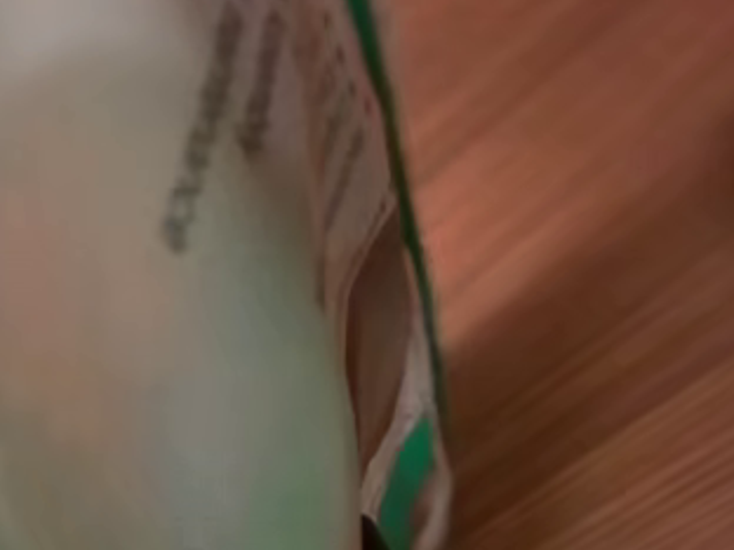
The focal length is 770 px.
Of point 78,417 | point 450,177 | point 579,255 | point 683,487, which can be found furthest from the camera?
point 450,177

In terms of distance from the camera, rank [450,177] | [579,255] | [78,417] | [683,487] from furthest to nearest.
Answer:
[450,177] > [579,255] > [683,487] > [78,417]

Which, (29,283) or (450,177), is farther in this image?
(450,177)

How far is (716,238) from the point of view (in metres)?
0.250

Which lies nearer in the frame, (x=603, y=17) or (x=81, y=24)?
(x=81, y=24)

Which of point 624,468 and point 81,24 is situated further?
point 624,468

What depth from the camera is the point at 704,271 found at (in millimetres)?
250

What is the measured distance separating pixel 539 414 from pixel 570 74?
126 millimetres

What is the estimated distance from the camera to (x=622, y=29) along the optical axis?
11.10 inches

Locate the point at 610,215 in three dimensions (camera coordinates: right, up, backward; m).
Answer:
(0.084, 0.021, -0.270)

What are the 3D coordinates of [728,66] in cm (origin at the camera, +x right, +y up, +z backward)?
(11.9, 6.9, -26.0)

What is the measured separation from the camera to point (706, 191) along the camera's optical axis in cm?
25.5

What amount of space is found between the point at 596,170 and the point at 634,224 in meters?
0.025

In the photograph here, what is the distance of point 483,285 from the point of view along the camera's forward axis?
0.289 metres

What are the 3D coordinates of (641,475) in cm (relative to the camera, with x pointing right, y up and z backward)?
(8.6, -6.3, -24.6)

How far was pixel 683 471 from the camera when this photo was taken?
0.240 metres

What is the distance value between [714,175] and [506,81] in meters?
0.087

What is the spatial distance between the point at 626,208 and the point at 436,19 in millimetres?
120

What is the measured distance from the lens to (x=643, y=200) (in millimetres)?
265

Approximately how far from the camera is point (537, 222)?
0.283m

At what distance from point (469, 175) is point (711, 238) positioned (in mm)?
91

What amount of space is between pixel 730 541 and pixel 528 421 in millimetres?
69

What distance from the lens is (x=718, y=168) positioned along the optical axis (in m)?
0.255
